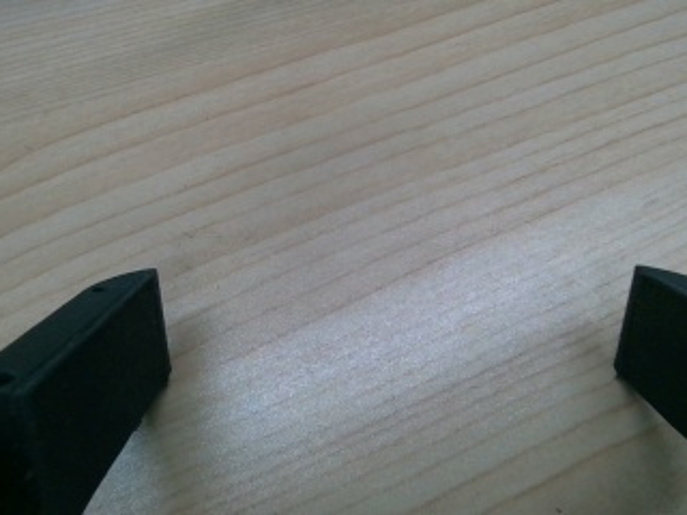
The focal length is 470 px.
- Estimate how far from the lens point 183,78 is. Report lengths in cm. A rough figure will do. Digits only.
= 14
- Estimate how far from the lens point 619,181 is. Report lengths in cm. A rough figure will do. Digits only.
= 13
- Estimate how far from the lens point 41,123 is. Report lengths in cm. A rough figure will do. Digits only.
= 13
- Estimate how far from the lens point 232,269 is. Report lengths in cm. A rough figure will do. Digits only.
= 11
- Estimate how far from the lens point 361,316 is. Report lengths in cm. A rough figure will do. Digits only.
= 11
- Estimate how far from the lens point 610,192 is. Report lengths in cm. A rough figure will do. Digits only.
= 13
